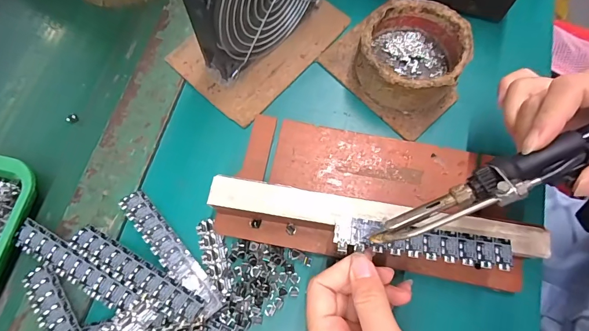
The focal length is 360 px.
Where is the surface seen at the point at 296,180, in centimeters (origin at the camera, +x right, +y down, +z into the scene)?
(0.2, 1.1, 27.3)

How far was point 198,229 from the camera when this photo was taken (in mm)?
268

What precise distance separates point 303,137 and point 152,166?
0.122 meters

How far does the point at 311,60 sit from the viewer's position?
0.314 metres

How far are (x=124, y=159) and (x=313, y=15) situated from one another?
8.13 inches

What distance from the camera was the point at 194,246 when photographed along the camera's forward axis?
262 mm

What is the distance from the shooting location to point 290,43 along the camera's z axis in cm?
31.6

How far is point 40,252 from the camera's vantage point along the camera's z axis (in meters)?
0.254

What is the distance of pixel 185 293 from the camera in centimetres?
23.6

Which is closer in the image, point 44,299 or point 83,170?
point 44,299

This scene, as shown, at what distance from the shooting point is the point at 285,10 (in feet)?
0.939

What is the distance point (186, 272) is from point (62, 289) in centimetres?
8.5

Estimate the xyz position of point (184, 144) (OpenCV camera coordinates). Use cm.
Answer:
(-9.0, -1.7, 29.3)

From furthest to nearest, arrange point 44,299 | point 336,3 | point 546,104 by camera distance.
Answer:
point 336,3 > point 44,299 > point 546,104

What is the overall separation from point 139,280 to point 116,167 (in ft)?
0.313

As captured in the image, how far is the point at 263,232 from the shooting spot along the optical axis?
26.0 centimetres

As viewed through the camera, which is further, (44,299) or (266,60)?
(266,60)

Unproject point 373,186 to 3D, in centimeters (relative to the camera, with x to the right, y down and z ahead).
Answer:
(6.0, 1.6, 27.1)

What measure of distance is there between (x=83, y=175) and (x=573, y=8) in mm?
2088

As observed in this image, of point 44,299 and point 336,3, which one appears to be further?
point 336,3

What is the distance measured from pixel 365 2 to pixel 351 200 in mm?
204

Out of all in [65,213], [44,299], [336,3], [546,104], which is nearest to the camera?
[546,104]

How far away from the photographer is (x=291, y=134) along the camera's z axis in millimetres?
286
